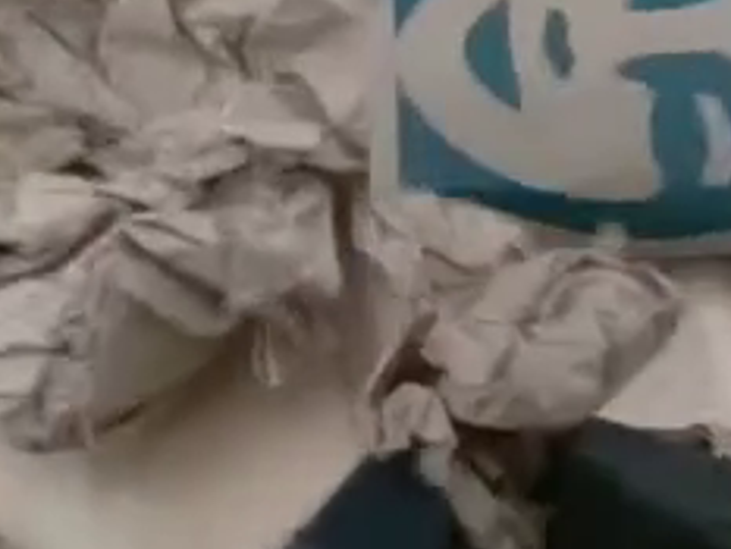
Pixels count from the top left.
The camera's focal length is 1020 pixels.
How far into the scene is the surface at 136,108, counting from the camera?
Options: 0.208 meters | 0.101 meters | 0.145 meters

0.145 meters

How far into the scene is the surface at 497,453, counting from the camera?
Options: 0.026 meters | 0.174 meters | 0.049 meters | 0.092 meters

0.092 meters

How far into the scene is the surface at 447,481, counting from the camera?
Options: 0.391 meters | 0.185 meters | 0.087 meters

0.087 meters

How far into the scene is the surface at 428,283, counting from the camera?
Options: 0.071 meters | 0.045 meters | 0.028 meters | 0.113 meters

0.113 meters

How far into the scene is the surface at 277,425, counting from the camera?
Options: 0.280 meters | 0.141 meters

0.141 meters

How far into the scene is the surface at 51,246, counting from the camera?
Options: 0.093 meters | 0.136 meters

0.136 meters

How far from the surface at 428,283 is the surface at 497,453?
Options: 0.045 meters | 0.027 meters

0.027 meters

